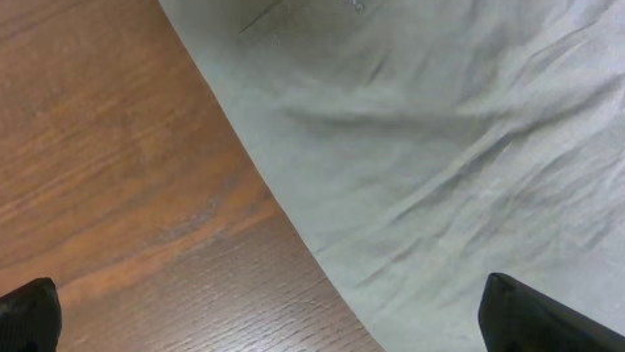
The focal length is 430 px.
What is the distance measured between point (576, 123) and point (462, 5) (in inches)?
3.69

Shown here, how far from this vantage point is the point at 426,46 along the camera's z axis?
10.18 inches

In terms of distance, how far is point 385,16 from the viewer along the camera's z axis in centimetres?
25.8

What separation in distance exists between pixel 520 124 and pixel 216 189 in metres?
0.187

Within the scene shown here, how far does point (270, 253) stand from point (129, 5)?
0.630 ft

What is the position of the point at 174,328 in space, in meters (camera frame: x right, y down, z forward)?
(-0.090, 0.100, 0.275)

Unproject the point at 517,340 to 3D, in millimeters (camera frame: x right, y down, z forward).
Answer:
(39, 31, 87)

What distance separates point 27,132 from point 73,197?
2.19 inches

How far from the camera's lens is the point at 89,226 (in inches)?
10.73

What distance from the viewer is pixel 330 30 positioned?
10.27 inches

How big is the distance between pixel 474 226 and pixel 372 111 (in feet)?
0.292

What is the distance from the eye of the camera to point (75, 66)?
272 millimetres

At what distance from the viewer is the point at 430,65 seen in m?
0.259

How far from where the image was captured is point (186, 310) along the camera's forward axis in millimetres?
275

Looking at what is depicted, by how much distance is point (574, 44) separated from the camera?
0.257m

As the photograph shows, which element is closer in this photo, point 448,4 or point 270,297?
point 448,4

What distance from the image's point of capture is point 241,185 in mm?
276

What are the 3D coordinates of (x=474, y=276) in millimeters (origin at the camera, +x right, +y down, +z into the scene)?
(93, 58, 262)

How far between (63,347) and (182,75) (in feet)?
0.647
